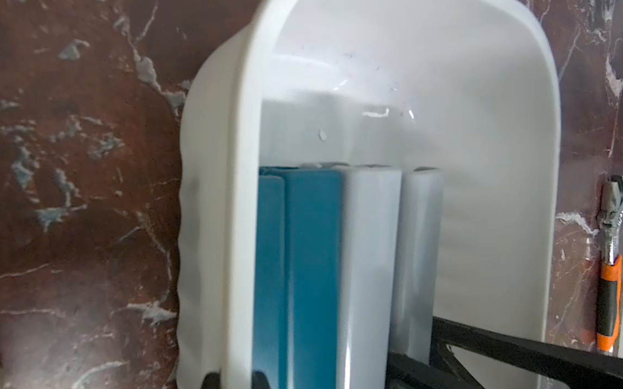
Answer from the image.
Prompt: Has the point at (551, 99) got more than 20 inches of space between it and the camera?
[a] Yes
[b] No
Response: [b] No

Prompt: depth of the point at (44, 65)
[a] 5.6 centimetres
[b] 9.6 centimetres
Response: [b] 9.6 centimetres

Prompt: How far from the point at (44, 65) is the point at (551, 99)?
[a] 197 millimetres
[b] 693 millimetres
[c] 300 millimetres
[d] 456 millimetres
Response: [a] 197 millimetres

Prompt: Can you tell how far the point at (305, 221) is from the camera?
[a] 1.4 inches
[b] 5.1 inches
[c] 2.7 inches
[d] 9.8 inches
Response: [b] 5.1 inches

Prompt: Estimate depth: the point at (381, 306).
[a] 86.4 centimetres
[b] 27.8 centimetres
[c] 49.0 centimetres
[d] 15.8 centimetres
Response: [d] 15.8 centimetres

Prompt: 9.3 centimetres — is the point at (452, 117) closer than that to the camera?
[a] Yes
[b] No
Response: [b] No

